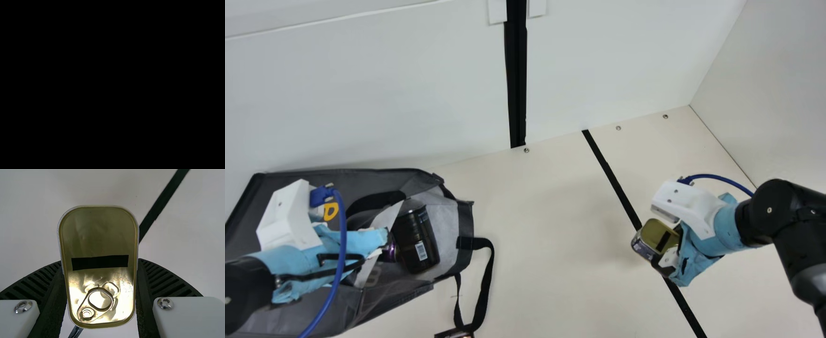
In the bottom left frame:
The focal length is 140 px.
The longest visible dimension of the tin at x=99, y=239 is 9 centimetres.
Side to side, the width of the tin at x=99, y=239 is about 6 centimetres.
The tin at x=99, y=239 appears at a camera distance of 10 centimetres.
